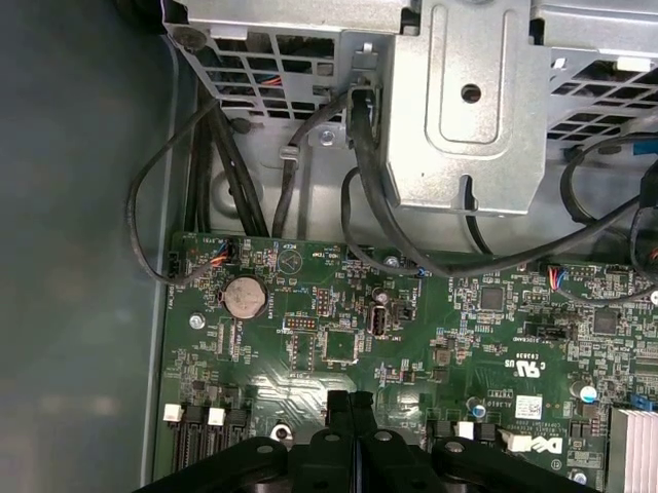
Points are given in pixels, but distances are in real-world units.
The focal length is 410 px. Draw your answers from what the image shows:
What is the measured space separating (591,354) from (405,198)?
0.498 ft

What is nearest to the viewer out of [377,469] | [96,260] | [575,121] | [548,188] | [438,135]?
[377,469]

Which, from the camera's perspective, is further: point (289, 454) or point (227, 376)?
point (227, 376)

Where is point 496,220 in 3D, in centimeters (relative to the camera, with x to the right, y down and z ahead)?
(9.1, -1.6, 21.7)

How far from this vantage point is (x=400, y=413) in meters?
0.202

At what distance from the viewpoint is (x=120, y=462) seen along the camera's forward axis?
0.174m

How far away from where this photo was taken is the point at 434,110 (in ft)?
0.402

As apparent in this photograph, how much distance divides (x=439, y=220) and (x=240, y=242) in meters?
0.105

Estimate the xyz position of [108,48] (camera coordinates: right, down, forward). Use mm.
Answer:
(-77, -71, 142)

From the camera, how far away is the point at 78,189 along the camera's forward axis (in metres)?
0.132

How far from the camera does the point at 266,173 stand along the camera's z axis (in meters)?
0.223

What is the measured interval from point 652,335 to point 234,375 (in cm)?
21.0

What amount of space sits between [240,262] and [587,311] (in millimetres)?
176

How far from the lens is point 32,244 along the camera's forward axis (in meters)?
0.113

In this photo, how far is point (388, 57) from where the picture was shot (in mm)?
129

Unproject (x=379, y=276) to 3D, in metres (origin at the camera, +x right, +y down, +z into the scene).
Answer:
(0.027, 0.013, 0.204)

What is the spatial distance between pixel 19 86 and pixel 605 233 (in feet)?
0.840

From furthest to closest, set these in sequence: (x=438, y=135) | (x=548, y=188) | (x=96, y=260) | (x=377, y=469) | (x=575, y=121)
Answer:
(x=548, y=188)
(x=575, y=121)
(x=96, y=260)
(x=438, y=135)
(x=377, y=469)

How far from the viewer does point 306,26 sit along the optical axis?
0.414 ft

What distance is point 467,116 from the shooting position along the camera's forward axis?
0.123 metres

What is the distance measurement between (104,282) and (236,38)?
9.9 centimetres

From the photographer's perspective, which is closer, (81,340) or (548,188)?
(81,340)

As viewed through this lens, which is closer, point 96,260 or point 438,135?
point 438,135
